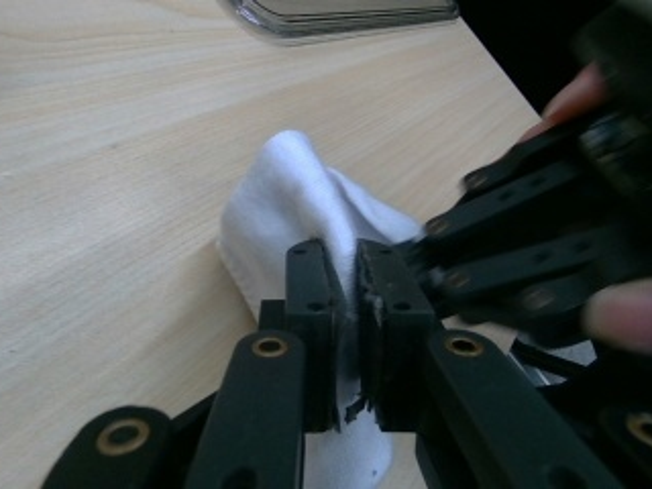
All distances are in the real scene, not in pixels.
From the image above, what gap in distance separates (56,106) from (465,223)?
0.150 m

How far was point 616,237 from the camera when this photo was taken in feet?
0.389

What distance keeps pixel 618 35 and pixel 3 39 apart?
192 millimetres

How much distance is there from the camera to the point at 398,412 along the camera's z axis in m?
0.078

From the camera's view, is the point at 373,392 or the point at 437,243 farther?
the point at 437,243

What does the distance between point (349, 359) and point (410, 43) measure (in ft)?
1.083

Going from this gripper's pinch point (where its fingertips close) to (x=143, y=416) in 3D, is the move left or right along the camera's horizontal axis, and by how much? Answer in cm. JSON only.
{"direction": "left", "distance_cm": 2.3}

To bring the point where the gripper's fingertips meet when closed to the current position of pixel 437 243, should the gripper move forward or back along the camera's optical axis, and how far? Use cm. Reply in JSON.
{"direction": "forward", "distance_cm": 4.1}

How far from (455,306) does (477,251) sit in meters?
0.027

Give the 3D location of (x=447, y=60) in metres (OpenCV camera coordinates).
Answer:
(0.104, -0.159, 0.385)

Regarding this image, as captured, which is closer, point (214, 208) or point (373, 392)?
point (373, 392)

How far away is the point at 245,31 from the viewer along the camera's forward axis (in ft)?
0.788

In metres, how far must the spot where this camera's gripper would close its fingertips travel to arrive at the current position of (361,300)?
0.024

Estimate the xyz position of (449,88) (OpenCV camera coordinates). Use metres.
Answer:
(0.099, -0.126, 0.362)

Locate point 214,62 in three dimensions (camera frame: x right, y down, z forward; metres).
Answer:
(-0.055, -0.090, 0.215)

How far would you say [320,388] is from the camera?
0.257 feet

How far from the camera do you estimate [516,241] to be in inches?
5.87

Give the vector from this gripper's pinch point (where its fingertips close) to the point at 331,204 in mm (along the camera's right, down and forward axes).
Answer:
(2, -5, 2)

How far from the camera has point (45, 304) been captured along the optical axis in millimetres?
127

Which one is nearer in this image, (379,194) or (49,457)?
(49,457)

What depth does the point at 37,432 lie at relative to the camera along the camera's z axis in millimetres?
113

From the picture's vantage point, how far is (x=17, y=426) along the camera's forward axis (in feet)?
0.364

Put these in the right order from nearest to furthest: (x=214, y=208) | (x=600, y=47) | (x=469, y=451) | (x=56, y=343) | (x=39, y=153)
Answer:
(x=469, y=451) → (x=600, y=47) → (x=56, y=343) → (x=39, y=153) → (x=214, y=208)

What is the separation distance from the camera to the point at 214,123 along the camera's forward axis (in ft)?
0.648

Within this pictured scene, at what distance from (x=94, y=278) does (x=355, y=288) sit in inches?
3.54

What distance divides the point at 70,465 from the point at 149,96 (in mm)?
166

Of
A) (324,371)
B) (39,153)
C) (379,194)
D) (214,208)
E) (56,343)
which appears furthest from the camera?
(379,194)
